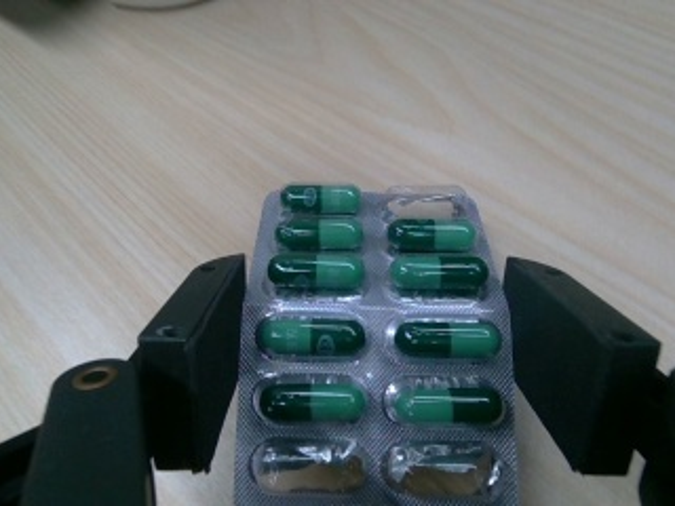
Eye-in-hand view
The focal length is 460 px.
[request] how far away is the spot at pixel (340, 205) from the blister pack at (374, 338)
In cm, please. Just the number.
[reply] 3.1
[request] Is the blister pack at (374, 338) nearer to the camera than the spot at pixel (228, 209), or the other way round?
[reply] blister pack at (374, 338)
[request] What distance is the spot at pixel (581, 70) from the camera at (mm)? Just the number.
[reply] 159
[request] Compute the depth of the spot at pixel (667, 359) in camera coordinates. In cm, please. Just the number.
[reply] 11.4
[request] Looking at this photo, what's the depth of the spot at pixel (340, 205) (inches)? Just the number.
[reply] 3.9
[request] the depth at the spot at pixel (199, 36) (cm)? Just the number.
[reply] 17.7
